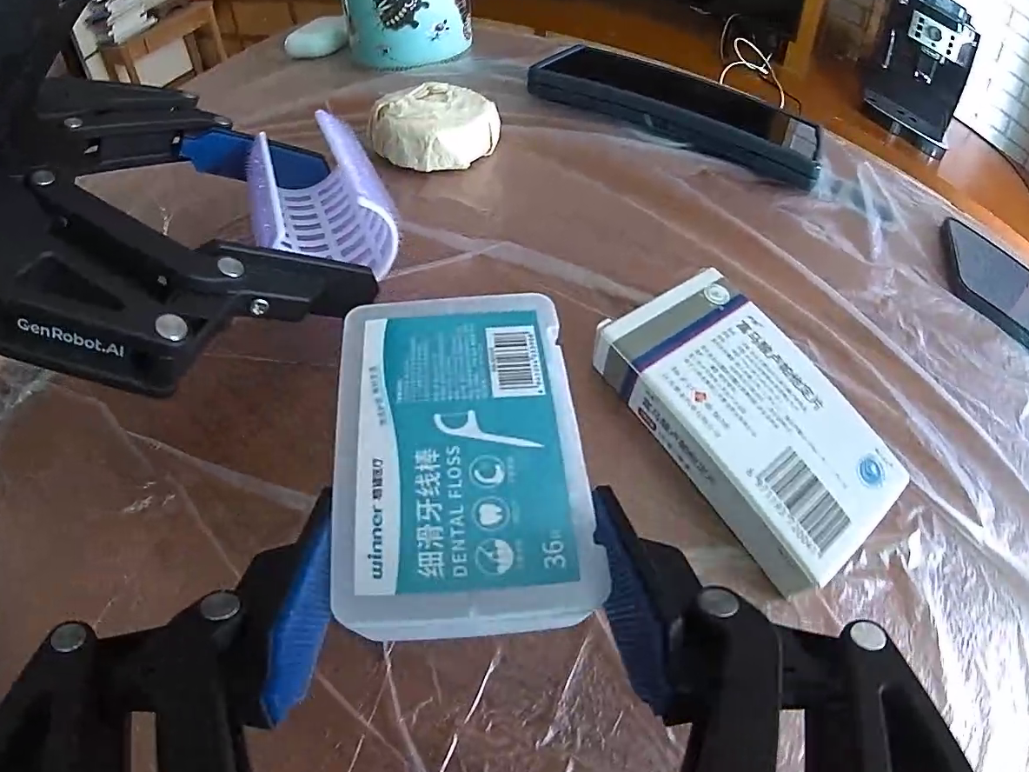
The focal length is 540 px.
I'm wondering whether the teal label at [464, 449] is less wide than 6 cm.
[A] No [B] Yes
B
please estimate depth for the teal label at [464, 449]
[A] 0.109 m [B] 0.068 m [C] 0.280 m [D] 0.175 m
A
